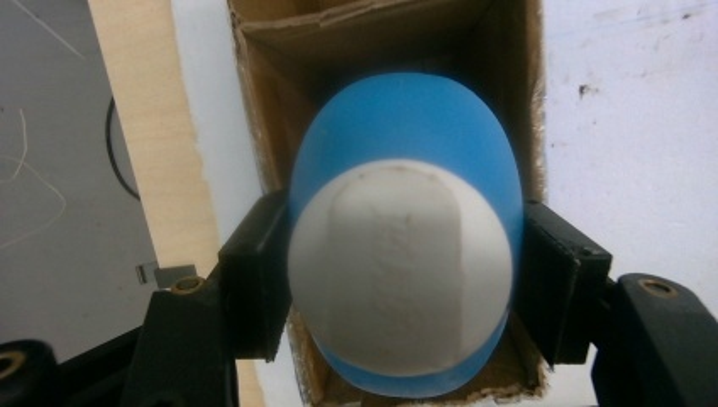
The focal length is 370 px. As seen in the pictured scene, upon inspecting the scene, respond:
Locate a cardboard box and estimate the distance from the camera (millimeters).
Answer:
(280, 33), 127 millimeters

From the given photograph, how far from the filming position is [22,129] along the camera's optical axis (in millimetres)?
1104

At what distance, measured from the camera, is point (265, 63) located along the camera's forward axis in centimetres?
14.0

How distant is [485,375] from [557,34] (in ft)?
0.77

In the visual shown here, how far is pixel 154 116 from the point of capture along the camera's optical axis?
33.1 centimetres

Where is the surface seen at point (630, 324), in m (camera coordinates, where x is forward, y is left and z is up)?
(0.062, -0.046, -0.021)

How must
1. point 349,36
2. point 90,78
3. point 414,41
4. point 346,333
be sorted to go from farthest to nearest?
point 90,78 → point 414,41 → point 349,36 → point 346,333

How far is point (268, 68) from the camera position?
0.14 metres

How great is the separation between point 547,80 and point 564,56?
0.75 inches

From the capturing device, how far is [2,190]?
3.786ft

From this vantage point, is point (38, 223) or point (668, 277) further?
point (38, 223)

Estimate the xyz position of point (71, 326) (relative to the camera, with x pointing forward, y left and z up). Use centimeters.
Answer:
(122.8, 96.9, -41.2)

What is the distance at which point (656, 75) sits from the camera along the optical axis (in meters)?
0.25

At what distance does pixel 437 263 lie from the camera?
65mm

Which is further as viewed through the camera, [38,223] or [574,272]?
[38,223]

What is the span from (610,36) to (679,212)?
138mm

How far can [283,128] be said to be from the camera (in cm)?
15.2

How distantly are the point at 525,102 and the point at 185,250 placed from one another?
13.12 inches
